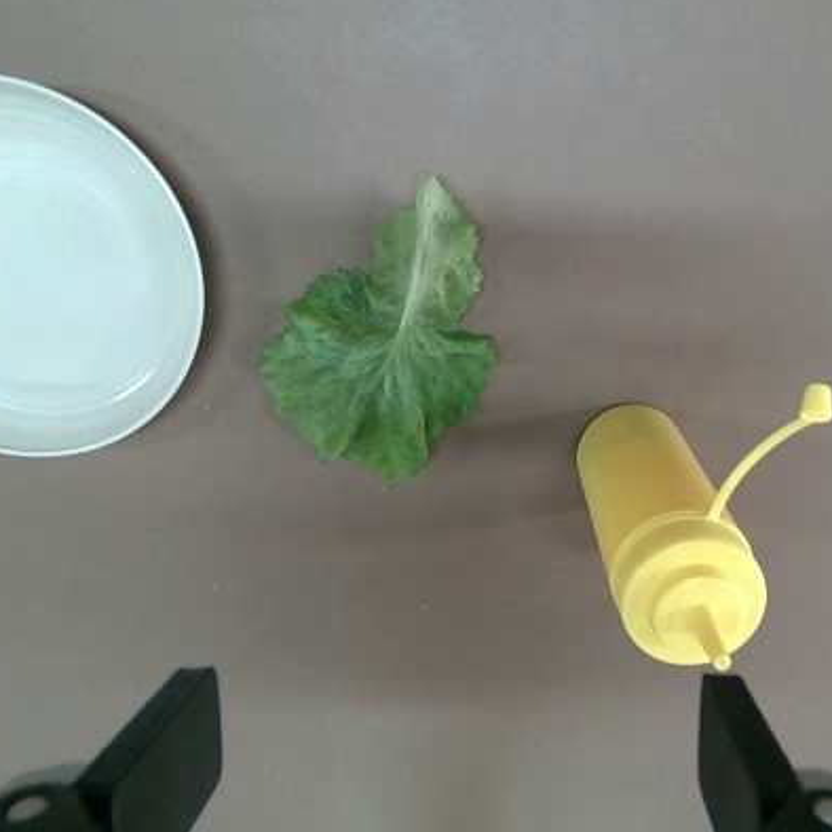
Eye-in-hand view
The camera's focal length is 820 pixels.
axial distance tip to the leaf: 0.296 m
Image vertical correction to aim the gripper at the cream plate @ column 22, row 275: up
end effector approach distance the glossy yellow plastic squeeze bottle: 0.164 m
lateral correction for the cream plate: left
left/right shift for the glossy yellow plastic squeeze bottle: 0.077 m to the right
